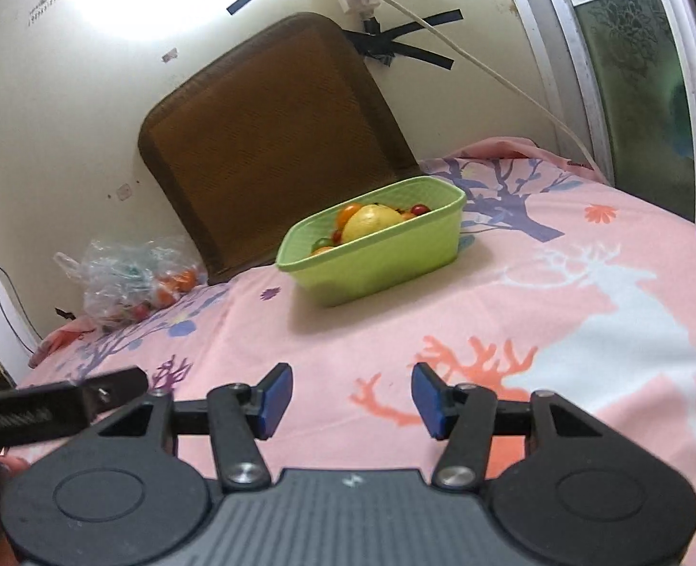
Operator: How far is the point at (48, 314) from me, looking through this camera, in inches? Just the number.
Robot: 25.9
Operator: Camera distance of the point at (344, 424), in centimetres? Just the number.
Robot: 18.5
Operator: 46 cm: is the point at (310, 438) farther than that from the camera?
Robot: no
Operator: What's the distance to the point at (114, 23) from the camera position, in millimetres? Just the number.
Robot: 396
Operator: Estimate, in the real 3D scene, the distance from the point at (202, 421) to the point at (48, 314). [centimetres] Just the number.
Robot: 91.4
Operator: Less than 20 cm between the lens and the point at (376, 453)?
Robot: yes
